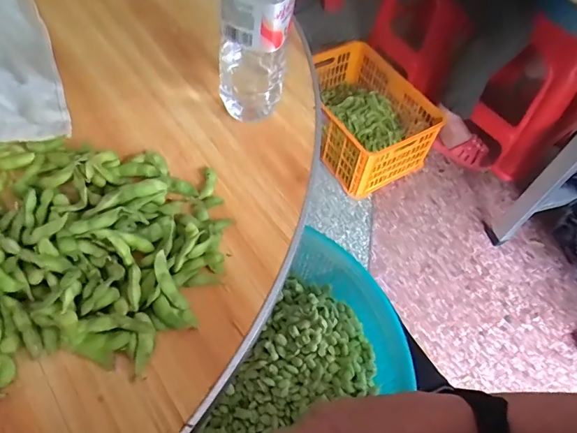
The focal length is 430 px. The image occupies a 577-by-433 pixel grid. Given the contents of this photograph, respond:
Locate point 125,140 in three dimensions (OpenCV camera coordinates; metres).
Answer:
(-0.171, -0.080, 0.455)

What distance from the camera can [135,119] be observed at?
1.548 ft

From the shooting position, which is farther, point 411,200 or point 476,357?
point 411,200

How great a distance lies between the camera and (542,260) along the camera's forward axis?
135.4 centimetres

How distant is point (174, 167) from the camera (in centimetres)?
44.1

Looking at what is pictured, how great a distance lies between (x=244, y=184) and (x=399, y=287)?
35.63 inches

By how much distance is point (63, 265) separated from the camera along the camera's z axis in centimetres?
34.7

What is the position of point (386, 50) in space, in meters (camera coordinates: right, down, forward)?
(0.387, -0.655, 1.716)

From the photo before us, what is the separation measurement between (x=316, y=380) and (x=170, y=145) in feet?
1.02

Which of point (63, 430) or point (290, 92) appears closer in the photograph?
point (63, 430)

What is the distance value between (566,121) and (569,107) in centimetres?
8.1

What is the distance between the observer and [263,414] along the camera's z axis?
0.50 metres

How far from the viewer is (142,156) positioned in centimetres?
43.8

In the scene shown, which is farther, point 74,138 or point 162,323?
point 74,138

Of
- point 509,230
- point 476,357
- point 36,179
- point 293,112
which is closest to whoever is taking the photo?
point 36,179

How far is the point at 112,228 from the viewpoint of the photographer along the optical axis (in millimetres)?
367

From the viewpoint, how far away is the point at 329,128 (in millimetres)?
1340

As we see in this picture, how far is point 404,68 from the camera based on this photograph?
167.4cm

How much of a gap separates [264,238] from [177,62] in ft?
0.89

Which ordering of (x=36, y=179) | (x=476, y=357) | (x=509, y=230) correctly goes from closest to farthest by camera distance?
(x=36, y=179) < (x=476, y=357) < (x=509, y=230)

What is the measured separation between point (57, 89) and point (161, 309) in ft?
1.01

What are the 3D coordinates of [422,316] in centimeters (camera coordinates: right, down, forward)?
(36.6, 27.3, 118.5)

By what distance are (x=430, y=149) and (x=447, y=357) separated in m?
0.70
